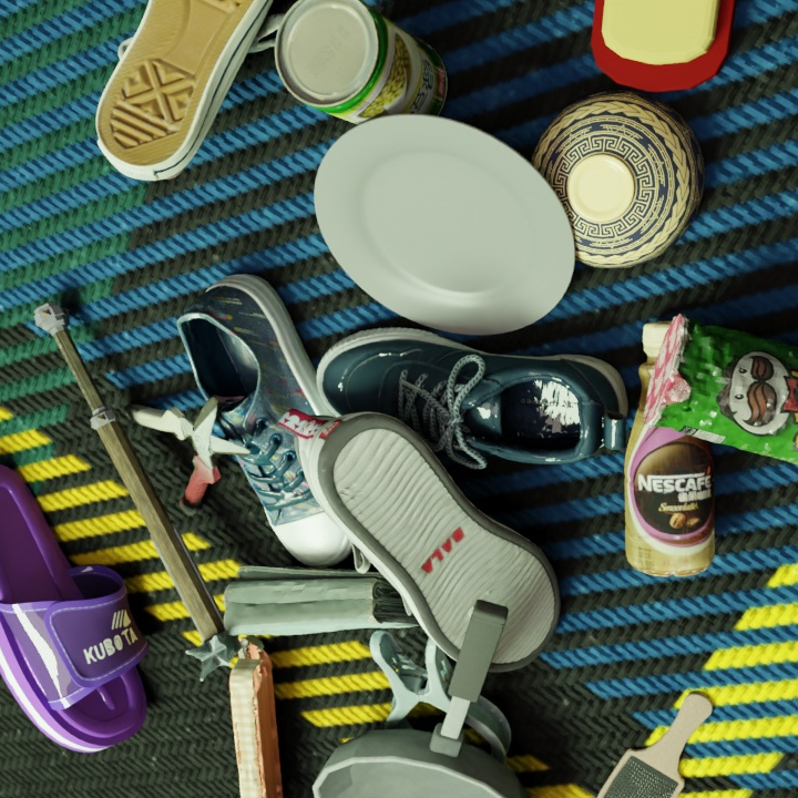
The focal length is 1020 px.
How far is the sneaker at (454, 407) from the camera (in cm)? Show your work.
Edges: (317, 378), (624, 426)
Real span parallel to the image plane ≈ 21.3 cm
Apparent span = √((624 − 317)² + (426 − 378)²) = 311 px
Depth = focal length × real span / apparent span = 1020 × 21.3 / 311 = 69.9 cm
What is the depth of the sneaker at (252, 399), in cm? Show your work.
Edges: (213, 284), (338, 563)
Real span parallel to the image plane ≈ 22.7 cm
Apparent span = √((338 − 213)² + (563 − 284)²) = 306 px
Depth = focal length × real span / apparent span = 1020 × 22.7 / 306 = 75.7 cm
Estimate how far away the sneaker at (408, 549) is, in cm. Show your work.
Edges: (289, 411), (536, 656)
Real span parallel to the image plane ≈ 24.7 cm
Apparent span = √((536 − 289)² + (656 − 411)²) = 348 px
Depth = focal length × real span / apparent span = 1020 × 24.7 / 348 = 72.4 cm
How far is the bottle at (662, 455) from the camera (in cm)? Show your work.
Edges: (666, 321), (666, 577)
Real span parallel to the image plane ≈ 17.1 cm
Apparent span = 577 − 321 = 256 px
Depth = focal length × real span / apparent span = 1020 × 17.1 / 256 = 68.1 cm
